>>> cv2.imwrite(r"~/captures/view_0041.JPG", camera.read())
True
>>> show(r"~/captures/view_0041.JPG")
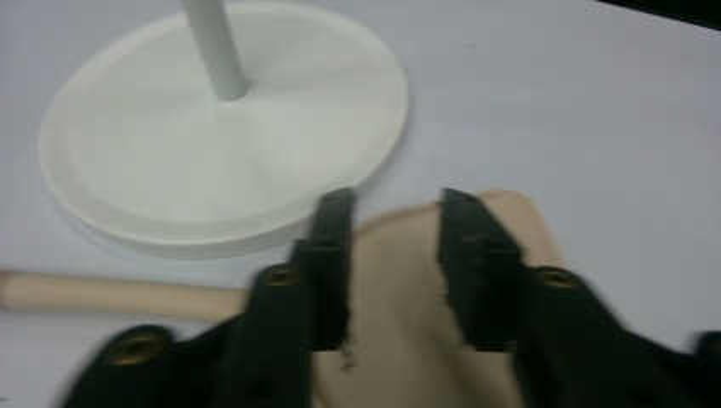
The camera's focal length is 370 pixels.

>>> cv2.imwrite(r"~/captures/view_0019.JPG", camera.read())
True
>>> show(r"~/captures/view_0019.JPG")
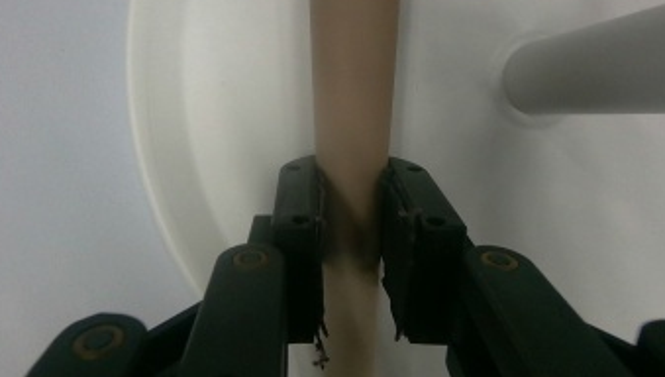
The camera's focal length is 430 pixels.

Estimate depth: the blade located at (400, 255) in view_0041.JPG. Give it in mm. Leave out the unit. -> 167
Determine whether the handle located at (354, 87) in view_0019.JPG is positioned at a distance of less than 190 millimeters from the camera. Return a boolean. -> True
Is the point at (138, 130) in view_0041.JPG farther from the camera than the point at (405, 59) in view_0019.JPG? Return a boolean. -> True
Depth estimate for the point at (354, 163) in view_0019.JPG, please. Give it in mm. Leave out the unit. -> 86
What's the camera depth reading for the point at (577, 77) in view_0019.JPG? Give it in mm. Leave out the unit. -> 90
